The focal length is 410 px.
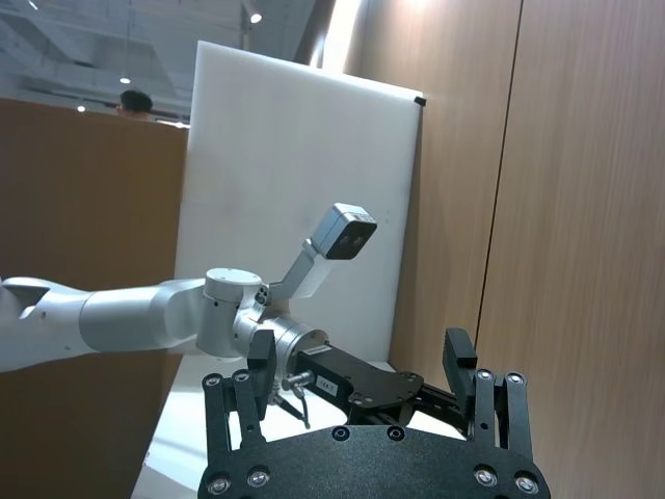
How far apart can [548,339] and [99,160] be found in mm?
848

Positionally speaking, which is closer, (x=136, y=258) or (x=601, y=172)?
(x=601, y=172)

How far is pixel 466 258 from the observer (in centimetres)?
73.5

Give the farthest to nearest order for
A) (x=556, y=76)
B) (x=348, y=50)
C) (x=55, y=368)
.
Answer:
(x=348, y=50) > (x=55, y=368) > (x=556, y=76)

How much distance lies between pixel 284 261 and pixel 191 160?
284 mm

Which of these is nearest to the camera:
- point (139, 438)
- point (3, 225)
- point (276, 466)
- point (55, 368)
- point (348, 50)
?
point (276, 466)

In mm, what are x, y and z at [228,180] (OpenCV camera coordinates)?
(-222, -144, 851)

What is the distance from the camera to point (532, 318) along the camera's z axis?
22.46 inches

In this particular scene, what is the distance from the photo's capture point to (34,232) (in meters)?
0.79

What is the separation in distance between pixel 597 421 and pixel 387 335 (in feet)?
1.83

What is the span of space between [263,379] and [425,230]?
2.571 feet

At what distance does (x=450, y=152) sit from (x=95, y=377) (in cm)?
87.2

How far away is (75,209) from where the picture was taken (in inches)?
31.54

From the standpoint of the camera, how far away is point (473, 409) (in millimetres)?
146

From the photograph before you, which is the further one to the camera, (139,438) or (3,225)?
(139,438)

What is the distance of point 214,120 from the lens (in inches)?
32.74

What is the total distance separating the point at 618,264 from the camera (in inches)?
17.70

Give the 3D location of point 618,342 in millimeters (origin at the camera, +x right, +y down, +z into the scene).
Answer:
(312, 102, 443)

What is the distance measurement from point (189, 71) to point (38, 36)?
125.8 centimetres

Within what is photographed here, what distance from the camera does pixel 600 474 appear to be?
17.80 inches

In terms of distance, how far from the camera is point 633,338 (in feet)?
1.40

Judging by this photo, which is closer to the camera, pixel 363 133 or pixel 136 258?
pixel 136 258

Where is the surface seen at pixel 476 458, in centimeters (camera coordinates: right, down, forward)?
(3.6, 5.3, 10.3)
